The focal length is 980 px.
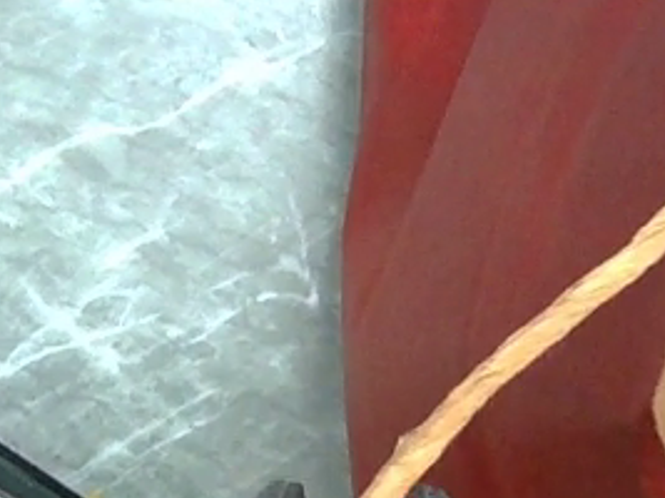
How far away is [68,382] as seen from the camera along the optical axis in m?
0.382

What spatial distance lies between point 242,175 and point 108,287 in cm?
6.8

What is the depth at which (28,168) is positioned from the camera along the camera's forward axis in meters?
0.381

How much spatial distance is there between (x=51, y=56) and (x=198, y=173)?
2.66 inches

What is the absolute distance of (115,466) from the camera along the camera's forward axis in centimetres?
38.4

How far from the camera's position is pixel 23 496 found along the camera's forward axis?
378mm

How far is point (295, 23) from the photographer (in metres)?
0.402

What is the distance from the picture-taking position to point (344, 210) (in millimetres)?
398

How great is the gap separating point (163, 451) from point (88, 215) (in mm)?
97

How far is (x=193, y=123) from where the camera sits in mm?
393

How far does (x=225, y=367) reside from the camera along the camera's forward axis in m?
0.394

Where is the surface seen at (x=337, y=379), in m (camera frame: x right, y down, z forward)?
(0.002, 0.055, 0.402)

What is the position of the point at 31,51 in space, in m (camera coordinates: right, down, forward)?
(-0.111, -0.072, 0.382)

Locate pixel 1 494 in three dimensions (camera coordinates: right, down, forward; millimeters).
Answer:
(-128, 95, 375)

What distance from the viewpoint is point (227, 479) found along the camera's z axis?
0.393 m
